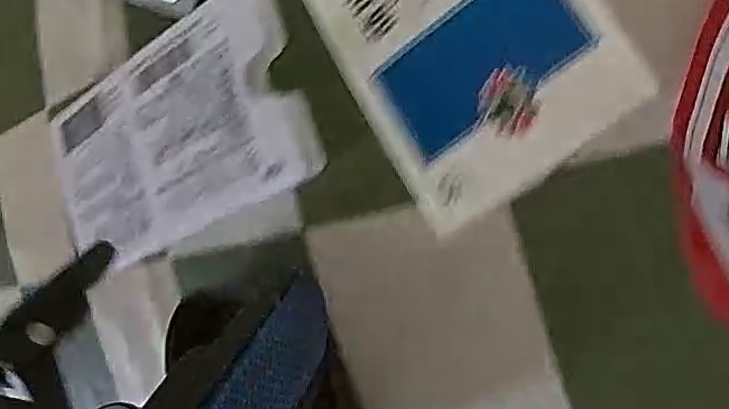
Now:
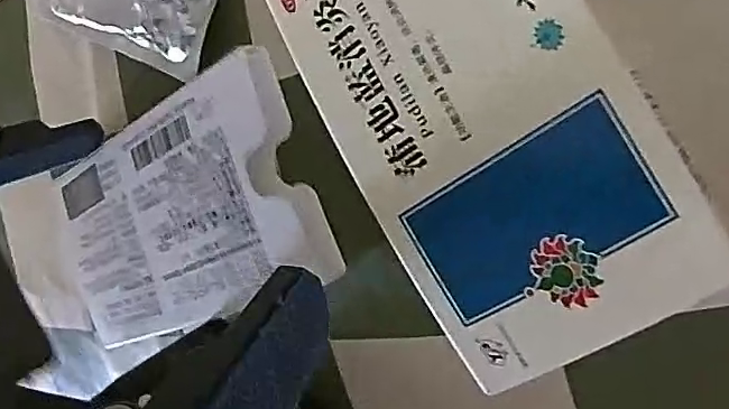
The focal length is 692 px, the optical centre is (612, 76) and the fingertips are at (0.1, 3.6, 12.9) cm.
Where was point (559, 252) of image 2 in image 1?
[503, 85]
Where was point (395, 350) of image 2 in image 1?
[364, 234]
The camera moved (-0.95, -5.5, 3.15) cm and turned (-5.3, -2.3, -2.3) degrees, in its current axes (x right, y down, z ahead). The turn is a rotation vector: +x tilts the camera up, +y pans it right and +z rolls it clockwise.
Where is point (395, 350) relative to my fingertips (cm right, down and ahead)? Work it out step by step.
In image 1: (364, 234)
Lens distortion: too large to triangulate
Depth ≈ 18.3 cm
Right of the camera ≈ -6.3 cm
Down from the camera ≈ 8.0 cm
From the fingertips = (right, down, depth) - fingertips = (-6.3, 8.0, 18.3) - (0.1, 3.6, 12.9) = (-6.4, 4.4, 5.4) cm
Between the fingers? no
